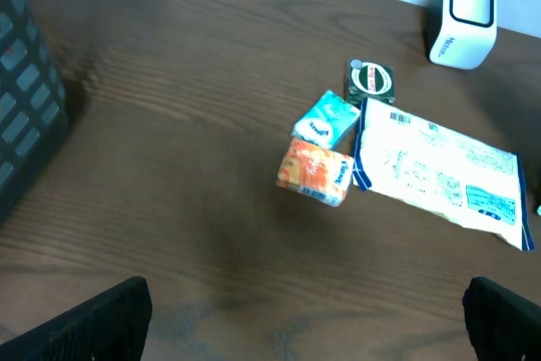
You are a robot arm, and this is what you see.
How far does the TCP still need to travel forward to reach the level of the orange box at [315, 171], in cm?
24.3 cm along the approach axis.
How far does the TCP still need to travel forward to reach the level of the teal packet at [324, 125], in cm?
28.9 cm along the approach axis.
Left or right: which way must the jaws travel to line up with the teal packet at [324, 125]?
The teal packet at [324, 125]? right.
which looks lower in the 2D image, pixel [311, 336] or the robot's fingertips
In the 2D image, pixel [311, 336] appears lower than the robot's fingertips.
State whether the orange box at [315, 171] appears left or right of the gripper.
The answer is right.
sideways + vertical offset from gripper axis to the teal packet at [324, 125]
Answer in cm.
Move the gripper 2.1 cm to the right and 3.5 cm down.
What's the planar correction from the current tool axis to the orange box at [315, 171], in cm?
Aligning the claw with the orange box at [315, 171] in the tool frame takes 1.1 cm to the right and 7.1 cm down.
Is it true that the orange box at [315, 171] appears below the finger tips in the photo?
No.
